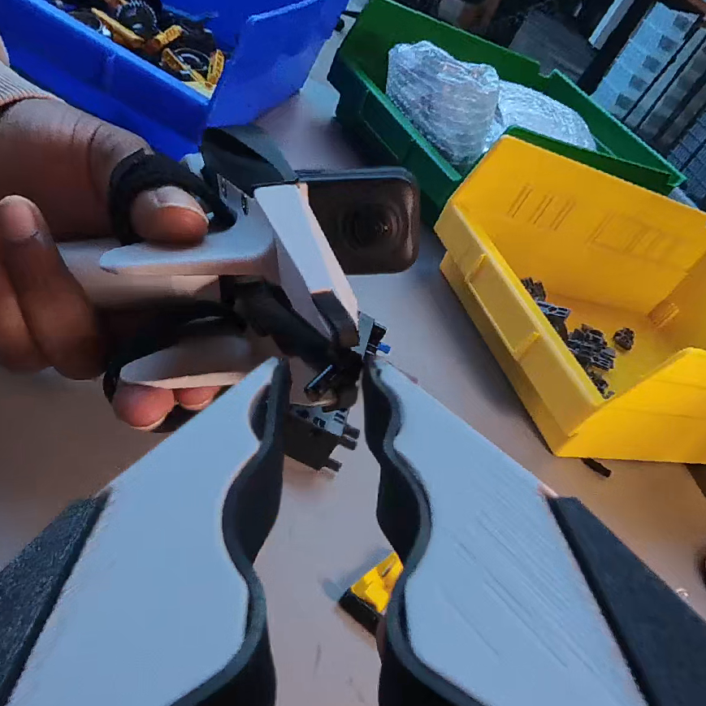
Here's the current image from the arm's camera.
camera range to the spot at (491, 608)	7.5 cm
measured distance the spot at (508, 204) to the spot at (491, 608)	46.1 cm
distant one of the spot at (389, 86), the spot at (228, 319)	The spot at (389, 86)
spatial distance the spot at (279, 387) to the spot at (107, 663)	6.3 cm
